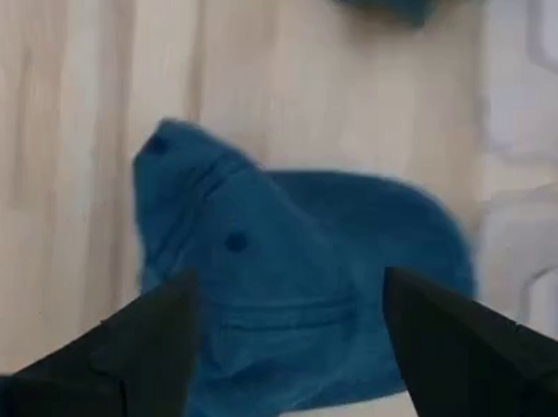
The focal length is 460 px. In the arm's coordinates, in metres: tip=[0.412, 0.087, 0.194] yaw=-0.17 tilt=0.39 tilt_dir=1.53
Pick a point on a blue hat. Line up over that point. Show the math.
Blue hat: at (291, 237)
Spot straight below the gripper: (280, 251)
Offset right in the image ≈ 0.005 m
Offset up in the image ≈ 0.006 m
Image right, in the arm's axes = (cos(yaw), sin(yaw)) = (cos(-0.17), sin(-0.17)) = (0.986, -0.169)
Image up, in the arm's axes = (-sin(yaw), cos(yaw)) = (0.169, 0.986)
Move = offset right × image right + offset up × image up = 0.005 × (0.986, -0.169) + 0.006 × (0.169, 0.986) = (0.006, 0.005) m
Target = tip + move = (0.412, 0.087) + (0.006, 0.005) = (0.418, 0.092) m
Distance to move = √(0.006² + 0.005²) = 0.008 m
Lined up to begin with (within 0.02 m)? 0.008 < 0.02, so yes
